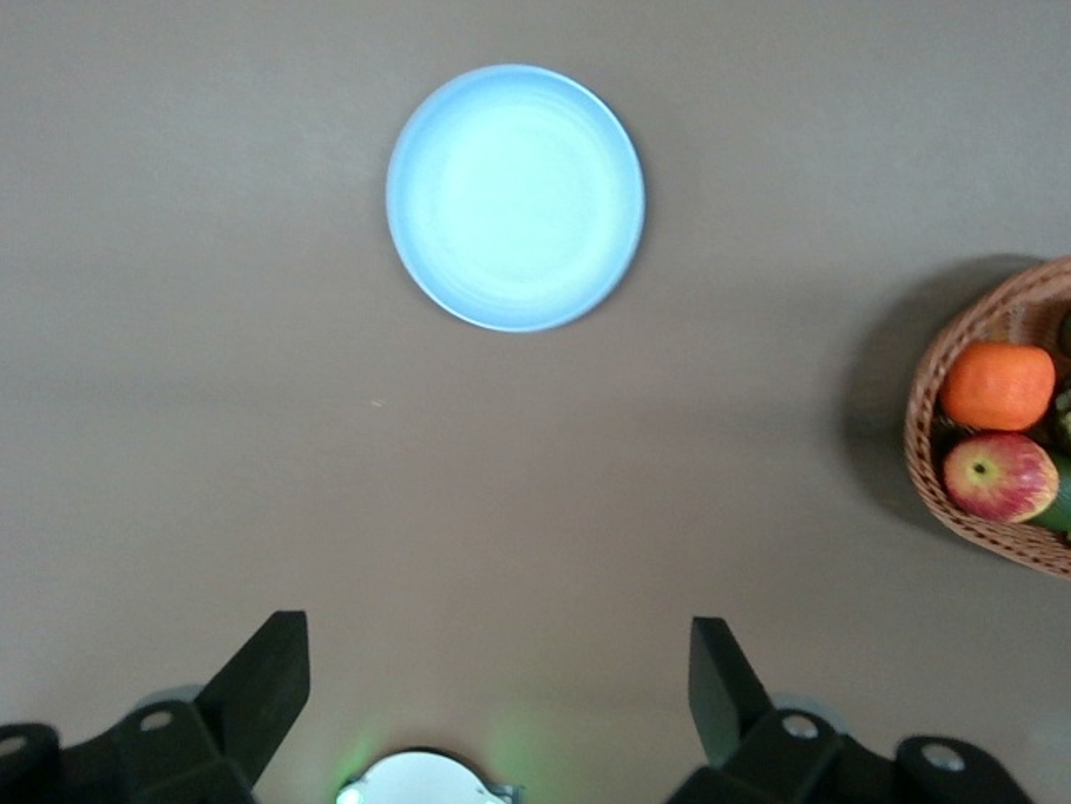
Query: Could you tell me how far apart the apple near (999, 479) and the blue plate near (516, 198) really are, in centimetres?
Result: 42.6 centimetres
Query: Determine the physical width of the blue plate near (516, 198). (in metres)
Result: 0.205 metres
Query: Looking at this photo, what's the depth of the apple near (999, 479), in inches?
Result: 18.8 inches
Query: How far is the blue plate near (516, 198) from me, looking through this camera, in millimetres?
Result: 523 millimetres
